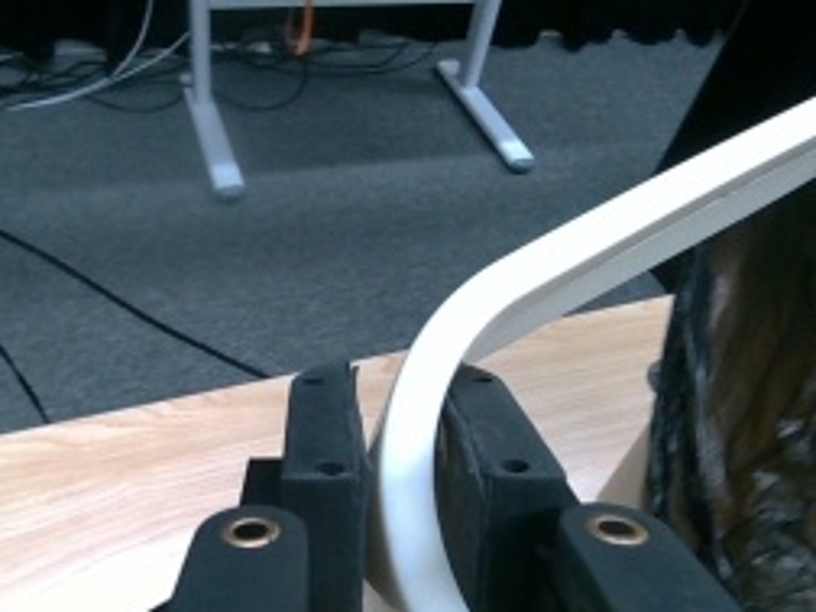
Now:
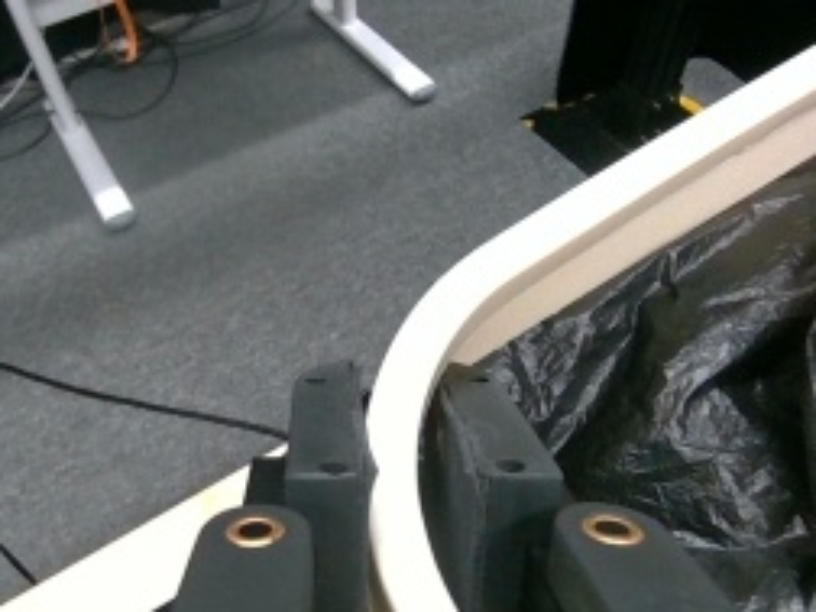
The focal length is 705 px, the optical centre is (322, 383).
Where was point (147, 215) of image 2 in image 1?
[253, 195]
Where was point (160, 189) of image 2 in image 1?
[269, 177]
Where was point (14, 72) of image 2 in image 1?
[161, 43]
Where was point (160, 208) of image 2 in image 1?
[266, 193]
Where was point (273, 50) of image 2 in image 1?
[395, 91]
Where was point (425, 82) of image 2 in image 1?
[525, 156]
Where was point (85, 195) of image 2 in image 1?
[201, 163]
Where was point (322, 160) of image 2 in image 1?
[419, 194]
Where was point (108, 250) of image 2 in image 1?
[211, 215]
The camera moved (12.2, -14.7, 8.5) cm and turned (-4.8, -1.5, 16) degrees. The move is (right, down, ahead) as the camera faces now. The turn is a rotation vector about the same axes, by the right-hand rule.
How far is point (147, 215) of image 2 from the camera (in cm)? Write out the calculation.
Same point in image 1: (253, 195)
Lens distortion: small
With the camera's turn undone = (253, 195) rotated by (4.8, 1.5, -16) degrees = (211, 156)
Shift in x = 211 − 147 = 64 px
Pixels from centre = 211 − 322 = -111 px
Depth = (focal length × move right − pixels from centre × move ahead) / shift = (705 × 12.2 − (-111) × 8.5) / 64 = (8601 − (-943.5)) / 64 = 9544.5 / 64 = 149.1 cm
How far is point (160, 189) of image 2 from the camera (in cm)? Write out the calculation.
Same point in image 1: (269, 177)
Lens distortion: small
With the camera's turn undone = (269, 177) rotated by (4.8, 1.5, -16) degrees = (222, 133)
Shift in x = 222 − 160 = 62 px
Pixels from centre = 222 − 322 = -100 px
Depth = (focal length × move right − pixels from centre × move ahead) / shift = (705 × 12.2 − (-100) × 8.5) / 62 = (8601 − (-850)) / 62 = 9451 / 62 = 152.4 cm
